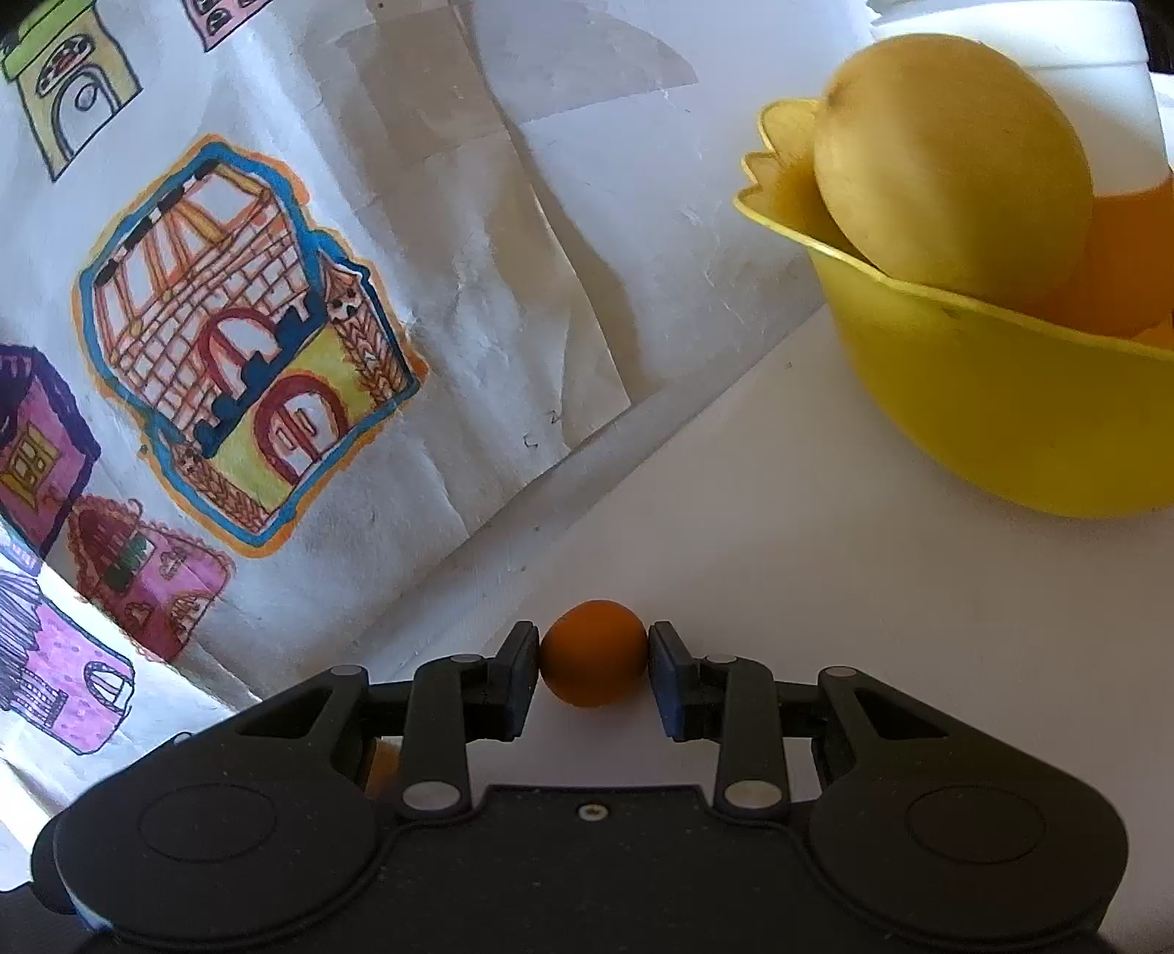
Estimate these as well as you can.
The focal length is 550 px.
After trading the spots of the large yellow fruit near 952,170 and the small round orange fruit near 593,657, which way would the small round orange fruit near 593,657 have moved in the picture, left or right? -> Right.
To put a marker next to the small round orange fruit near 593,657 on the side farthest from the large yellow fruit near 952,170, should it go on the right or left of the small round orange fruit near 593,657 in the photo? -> Left.
